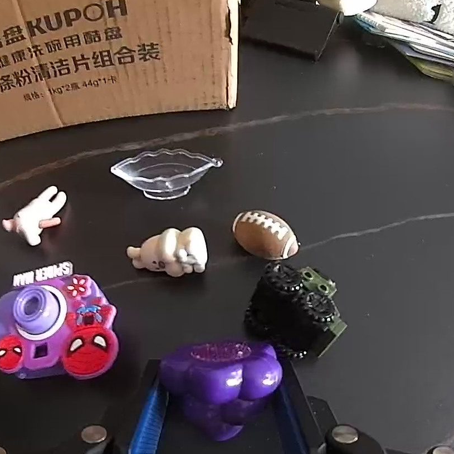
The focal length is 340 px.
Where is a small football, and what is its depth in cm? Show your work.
Position in the image: (264, 233)
Edge pixels: (234, 221), (298, 250)
Span in pixels = √((298 − 234)² + (250 − 221)²) = 70 px
Physical span ≈ 3.2 cm
Depth = focal length × physical span / span in pixels = 340 × 3.2 / 70 = 15.5 cm
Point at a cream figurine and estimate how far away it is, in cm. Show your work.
Position in the image: (172, 252)
Edge pixels: (163, 231), (172, 277)
Span in pixels = √((172 − 163)² + (277 − 231)²) = 47 px
Physical span ≈ 2.1 cm
Depth = focal length × physical span / span in pixels = 340 × 2.1 / 47 = 15.2 cm
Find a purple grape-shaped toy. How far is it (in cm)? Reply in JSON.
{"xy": [223, 382], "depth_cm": 9.3}
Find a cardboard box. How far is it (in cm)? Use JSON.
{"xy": [83, 37], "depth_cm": 16.2}
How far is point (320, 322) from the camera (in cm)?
11.5
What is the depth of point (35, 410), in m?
0.127
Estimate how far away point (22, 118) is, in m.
0.211
